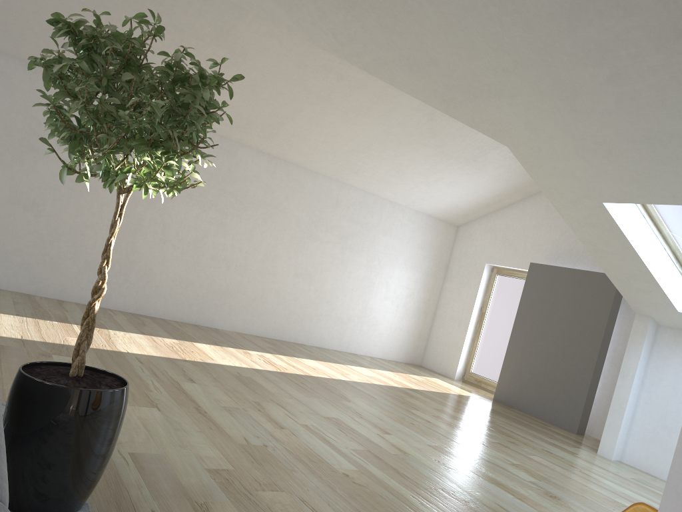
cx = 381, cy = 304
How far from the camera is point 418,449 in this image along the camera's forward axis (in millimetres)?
4993

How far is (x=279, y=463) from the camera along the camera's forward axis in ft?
12.2

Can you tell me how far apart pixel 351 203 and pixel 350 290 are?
149cm

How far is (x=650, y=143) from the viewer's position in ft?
14.1

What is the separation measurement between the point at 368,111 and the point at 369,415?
419 centimetres

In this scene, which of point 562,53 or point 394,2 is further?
point 394,2

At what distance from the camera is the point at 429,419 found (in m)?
6.37

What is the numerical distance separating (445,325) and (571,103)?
274 inches

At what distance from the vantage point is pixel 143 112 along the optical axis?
2.06 m

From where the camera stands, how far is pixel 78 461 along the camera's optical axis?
2.30m

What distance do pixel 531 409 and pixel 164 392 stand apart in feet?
18.8

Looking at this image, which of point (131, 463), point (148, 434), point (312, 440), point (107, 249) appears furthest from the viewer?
point (312, 440)

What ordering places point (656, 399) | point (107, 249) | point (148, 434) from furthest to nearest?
point (656, 399) > point (148, 434) > point (107, 249)

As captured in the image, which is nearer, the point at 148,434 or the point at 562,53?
the point at 148,434

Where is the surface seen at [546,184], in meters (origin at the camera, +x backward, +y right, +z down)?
(-5.57, 1.55, -1.14)

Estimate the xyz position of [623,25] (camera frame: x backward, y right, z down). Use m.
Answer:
(-3.54, 1.44, -1.67)

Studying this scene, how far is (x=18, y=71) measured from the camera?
23.3ft

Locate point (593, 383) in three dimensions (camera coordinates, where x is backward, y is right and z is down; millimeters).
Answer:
(-8087, 2898, 1065)

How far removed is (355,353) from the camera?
34.5ft

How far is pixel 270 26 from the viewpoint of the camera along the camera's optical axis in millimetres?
6409

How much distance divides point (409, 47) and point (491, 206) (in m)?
5.81

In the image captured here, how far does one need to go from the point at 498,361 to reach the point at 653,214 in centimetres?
486
